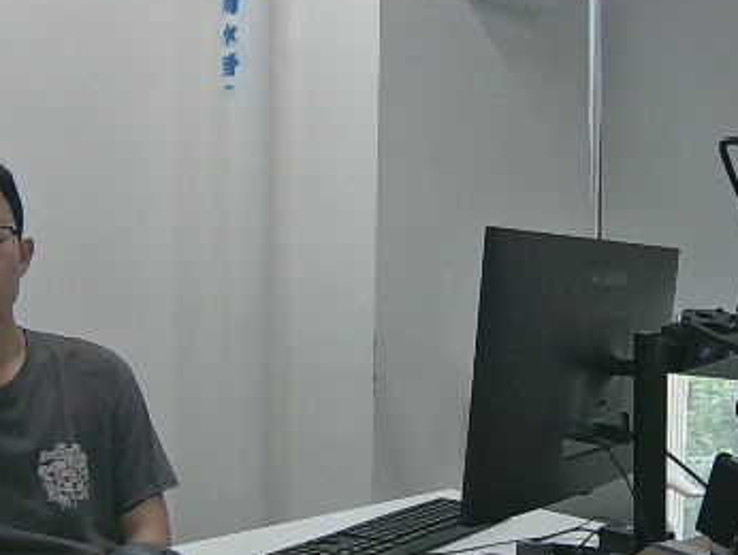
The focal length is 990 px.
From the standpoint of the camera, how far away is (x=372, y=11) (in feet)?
7.98

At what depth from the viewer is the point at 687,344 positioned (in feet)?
2.29

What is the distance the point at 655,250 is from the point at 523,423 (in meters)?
0.37

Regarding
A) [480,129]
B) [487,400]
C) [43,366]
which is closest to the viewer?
[487,400]

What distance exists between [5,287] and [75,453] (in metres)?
0.27

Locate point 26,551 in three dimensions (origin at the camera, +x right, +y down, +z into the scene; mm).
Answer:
(-499, 402, 1483)

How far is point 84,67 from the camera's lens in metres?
2.52

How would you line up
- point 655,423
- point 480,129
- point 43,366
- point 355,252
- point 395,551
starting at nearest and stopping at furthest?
1. point 655,423
2. point 395,551
3. point 43,366
4. point 355,252
5. point 480,129

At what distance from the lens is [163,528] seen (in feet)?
5.25

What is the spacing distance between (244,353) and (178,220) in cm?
38.9

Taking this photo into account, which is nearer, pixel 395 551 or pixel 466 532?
pixel 395 551

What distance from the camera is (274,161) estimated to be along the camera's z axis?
8.716 feet

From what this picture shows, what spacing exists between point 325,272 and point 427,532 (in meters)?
1.18

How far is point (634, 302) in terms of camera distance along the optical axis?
1263 millimetres

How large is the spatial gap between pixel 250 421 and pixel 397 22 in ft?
3.54

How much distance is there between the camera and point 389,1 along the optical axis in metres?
2.45

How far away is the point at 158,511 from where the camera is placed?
1.61 meters

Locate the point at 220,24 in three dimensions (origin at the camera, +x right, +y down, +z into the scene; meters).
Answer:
(-0.389, -0.670, 2.752)

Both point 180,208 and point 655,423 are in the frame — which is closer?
point 655,423

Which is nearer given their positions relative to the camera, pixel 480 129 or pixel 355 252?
pixel 355 252

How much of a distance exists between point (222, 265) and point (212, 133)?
366 mm

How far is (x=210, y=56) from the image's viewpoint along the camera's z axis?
272.9 centimetres

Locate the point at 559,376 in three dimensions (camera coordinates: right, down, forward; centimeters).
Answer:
(22.1, 11.5, 112.8)
